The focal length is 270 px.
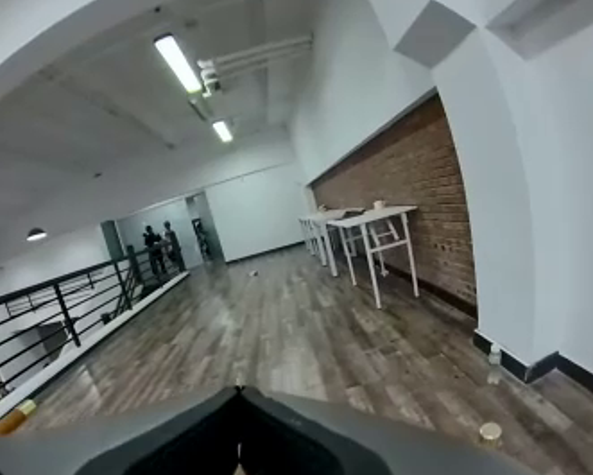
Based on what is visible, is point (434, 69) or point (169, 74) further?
point (169, 74)

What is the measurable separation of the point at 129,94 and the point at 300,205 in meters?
3.748

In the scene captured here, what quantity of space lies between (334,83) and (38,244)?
5505 mm

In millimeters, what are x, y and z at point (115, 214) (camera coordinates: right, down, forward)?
(-3485, -511, 4536)

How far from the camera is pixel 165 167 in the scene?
4.910 metres

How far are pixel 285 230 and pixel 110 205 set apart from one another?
359.9cm

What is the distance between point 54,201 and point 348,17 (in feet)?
18.902

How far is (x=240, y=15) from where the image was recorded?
2452 millimetres

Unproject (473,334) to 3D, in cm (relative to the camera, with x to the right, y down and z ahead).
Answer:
(103.1, 52.5, 141.0)

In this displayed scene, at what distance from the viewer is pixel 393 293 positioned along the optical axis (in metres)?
2.484

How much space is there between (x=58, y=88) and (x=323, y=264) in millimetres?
4384

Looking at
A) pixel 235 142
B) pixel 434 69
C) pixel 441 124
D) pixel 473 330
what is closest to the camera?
pixel 434 69

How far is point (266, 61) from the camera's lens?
9.778 ft

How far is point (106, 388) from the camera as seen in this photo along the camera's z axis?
166.1 centimetres

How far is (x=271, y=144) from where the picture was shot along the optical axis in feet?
18.245

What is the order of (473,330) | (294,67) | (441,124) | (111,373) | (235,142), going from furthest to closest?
(235,142)
(294,67)
(111,373)
(441,124)
(473,330)

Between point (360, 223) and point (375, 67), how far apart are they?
1.173m

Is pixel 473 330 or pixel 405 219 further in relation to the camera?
pixel 405 219

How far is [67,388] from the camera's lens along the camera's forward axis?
1.679 m

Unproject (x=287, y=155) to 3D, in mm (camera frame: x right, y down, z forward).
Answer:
(-159, -1733, 5645)

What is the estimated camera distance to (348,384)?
54.28 inches

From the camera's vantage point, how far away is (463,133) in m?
1.195

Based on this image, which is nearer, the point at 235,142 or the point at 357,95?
the point at 357,95
